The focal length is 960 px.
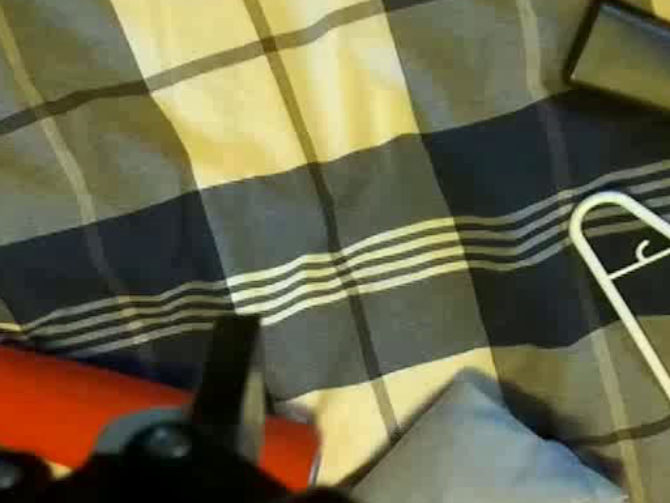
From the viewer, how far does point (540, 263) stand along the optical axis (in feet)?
1.965

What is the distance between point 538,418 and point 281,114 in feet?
0.870

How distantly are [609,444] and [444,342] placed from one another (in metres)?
0.131

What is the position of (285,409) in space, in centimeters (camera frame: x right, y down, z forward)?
(-3.5, 11.0, 66.7)

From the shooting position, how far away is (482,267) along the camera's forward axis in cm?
61.0

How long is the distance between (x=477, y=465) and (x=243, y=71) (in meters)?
0.287

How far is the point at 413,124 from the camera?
1.888 feet

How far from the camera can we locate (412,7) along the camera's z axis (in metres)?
0.549

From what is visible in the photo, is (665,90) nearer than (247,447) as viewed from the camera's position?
No

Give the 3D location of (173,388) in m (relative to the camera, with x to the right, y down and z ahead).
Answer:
(-0.113, 0.096, 0.667)

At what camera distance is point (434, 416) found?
0.642 meters

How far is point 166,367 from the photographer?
66.7cm

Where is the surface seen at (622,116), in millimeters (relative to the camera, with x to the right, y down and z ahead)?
(169, -79, 563)

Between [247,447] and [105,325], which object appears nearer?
[247,447]

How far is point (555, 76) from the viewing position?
1.818 feet

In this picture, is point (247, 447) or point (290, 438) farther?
point (290, 438)

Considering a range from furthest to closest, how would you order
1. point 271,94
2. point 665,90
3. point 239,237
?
point 239,237 → point 271,94 → point 665,90

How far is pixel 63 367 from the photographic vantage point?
0.645 m

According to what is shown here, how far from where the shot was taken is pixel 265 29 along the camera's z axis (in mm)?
562

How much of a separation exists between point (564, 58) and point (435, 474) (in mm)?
273

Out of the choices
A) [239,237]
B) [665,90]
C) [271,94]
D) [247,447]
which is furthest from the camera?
[239,237]

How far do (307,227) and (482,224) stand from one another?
111mm

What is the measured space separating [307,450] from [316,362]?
59mm
